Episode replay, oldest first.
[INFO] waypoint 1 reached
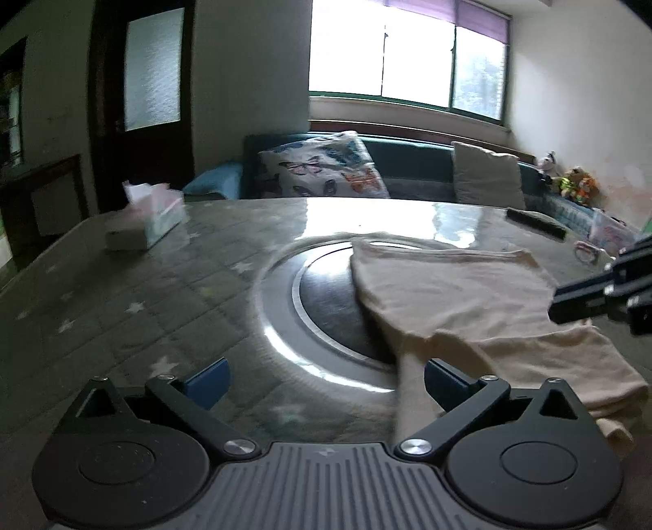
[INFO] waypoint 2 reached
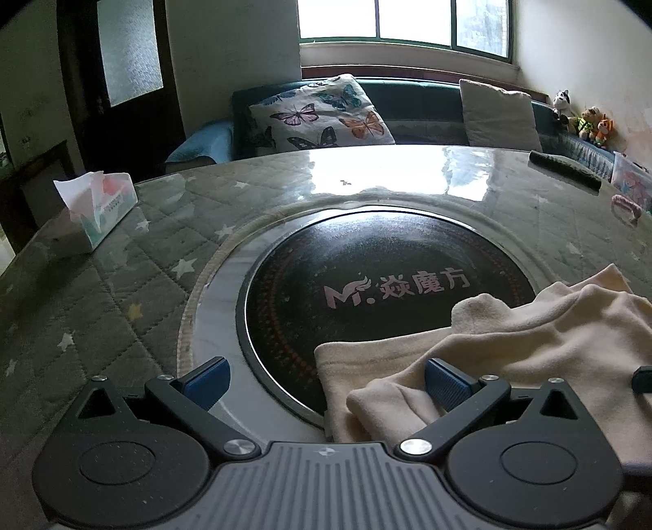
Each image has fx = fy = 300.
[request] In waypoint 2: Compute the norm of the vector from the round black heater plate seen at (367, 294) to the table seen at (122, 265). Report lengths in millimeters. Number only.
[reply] 241
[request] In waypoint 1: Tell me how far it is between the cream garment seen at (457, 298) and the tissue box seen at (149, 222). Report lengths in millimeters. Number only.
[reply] 398
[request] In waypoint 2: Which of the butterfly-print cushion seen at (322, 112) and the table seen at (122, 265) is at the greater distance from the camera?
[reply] butterfly-print cushion
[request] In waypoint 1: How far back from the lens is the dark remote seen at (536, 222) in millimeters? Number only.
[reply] 576
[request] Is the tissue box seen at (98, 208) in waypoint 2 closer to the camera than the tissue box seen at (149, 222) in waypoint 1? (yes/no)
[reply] yes
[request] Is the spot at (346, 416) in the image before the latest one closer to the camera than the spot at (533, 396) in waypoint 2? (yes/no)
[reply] no
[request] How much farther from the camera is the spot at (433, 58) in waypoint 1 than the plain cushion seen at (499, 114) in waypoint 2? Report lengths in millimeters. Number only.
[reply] 651
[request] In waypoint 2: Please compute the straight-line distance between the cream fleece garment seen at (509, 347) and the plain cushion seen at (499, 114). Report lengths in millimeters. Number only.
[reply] 1945
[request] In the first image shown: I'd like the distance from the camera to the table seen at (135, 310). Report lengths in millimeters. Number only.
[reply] 260
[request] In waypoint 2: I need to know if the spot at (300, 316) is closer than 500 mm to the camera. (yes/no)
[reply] yes
